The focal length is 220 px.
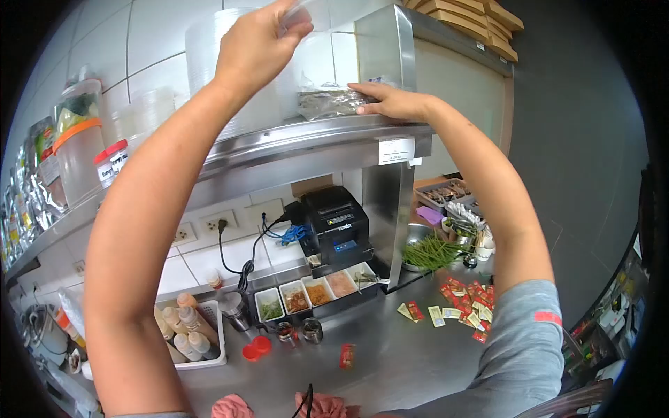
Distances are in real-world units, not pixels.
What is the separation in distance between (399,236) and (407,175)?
19.6 cm

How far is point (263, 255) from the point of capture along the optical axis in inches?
28.41

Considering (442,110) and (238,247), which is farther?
(238,247)

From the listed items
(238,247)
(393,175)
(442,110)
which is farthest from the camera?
(393,175)

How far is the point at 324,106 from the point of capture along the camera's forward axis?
1.135 ft

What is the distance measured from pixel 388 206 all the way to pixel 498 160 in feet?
1.909

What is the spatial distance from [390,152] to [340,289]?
55.0cm

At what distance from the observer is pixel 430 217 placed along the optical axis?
3.825ft

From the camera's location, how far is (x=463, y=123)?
0.727ft

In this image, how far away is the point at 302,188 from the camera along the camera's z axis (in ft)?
2.137

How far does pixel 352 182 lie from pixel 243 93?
1.908 ft

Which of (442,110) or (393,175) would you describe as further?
(393,175)

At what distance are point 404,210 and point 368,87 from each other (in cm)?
37.8

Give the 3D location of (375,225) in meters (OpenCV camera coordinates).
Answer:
(0.176, 0.030, 0.790)

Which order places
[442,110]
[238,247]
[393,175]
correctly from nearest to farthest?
[442,110] → [238,247] → [393,175]

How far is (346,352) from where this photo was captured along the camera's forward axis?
59.1cm

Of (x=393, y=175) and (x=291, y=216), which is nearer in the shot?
(x=291, y=216)

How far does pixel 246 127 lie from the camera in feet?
0.972

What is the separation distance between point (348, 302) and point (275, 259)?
316 millimetres

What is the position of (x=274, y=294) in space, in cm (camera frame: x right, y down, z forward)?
(-20.2, 29.0, 75.5)

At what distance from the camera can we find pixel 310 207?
0.552 metres

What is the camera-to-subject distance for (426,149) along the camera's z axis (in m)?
0.370

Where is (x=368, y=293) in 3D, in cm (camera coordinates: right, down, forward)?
(15.4, 28.7, 76.7)
